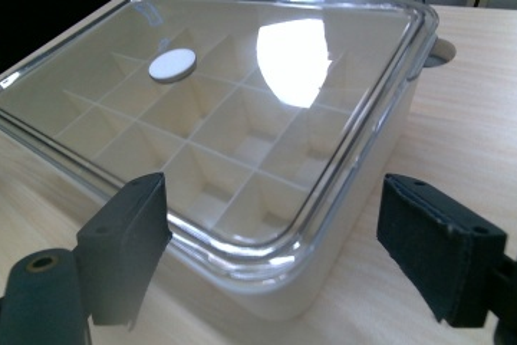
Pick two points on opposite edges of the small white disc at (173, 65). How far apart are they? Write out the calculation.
True size ≈ 3.4 cm
Edges: (150, 77), (194, 55)
Size in the image = √((194 − 150)² + (77 − 55)²) = 49 px
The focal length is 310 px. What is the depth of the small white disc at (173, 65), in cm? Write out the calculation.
Depth = focal length × true size / size in the image = 310 × 3.4 / 49 = 21.5 cm
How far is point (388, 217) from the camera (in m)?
0.093
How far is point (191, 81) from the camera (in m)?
0.267
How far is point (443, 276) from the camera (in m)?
0.073
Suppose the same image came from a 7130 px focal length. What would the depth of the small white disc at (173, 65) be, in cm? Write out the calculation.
Depth = focal length × true size / size in the image = 7130 × 3.4 / 49 = 494.7 cm
